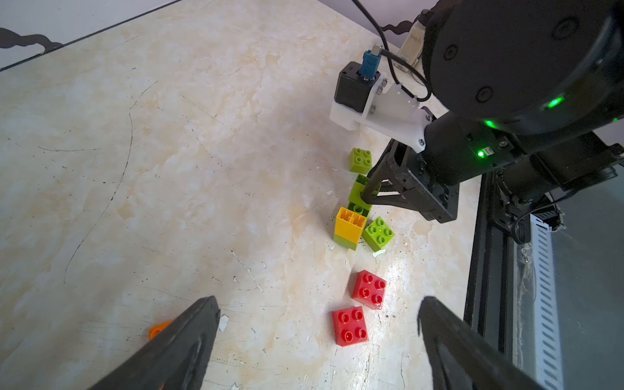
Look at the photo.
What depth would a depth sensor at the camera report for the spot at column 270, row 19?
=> Roughly 50.1 centimetres from the viewpoint.
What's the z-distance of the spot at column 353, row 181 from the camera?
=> Around 34.8 centimetres.
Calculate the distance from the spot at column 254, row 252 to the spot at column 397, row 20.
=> 65.6 centimetres
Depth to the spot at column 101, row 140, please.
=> 28.8 centimetres, roughly.
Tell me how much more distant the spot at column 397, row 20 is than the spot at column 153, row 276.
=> About 35.1 centimetres further away.
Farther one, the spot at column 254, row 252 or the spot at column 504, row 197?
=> The spot at column 504, row 197 is the more distant one.
